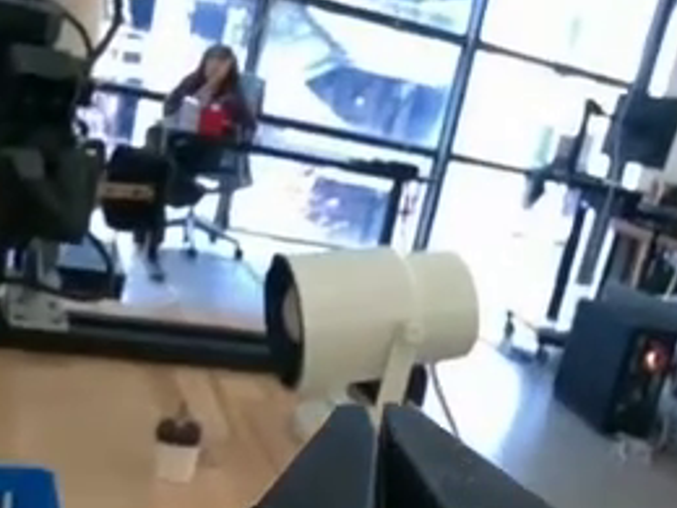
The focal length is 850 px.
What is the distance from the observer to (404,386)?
26.41 inches

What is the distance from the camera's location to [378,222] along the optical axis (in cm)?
428.1

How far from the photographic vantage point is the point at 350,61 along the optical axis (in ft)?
14.005

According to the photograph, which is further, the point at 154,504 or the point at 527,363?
the point at 527,363

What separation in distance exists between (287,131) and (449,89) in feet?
2.793

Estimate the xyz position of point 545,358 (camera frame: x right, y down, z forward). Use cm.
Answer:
(98.7, 50.0, 406.9)

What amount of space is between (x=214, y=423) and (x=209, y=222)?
334.6cm

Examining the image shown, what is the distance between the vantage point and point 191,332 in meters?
0.808

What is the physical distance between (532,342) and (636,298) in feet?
2.231

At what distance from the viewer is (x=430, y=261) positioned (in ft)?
2.228

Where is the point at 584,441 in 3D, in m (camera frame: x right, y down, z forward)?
(0.950, 0.726, 3.272)

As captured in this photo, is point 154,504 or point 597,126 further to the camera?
point 597,126

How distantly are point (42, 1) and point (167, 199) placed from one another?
17.1 cm

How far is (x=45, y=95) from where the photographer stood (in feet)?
1.841

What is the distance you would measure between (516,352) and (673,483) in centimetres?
115.7

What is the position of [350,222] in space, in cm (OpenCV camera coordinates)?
(5.7, -15.2, 425.8)

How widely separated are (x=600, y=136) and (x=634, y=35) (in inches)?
35.41

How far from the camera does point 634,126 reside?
3.774 meters

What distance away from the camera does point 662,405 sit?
3.355 metres

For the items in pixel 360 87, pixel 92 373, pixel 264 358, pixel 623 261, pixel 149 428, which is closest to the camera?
pixel 149 428

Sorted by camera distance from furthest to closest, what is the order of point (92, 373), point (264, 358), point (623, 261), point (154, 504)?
point (623, 261) > point (264, 358) > point (92, 373) > point (154, 504)

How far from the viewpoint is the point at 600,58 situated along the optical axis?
4.522 m

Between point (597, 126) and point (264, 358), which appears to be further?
point (597, 126)
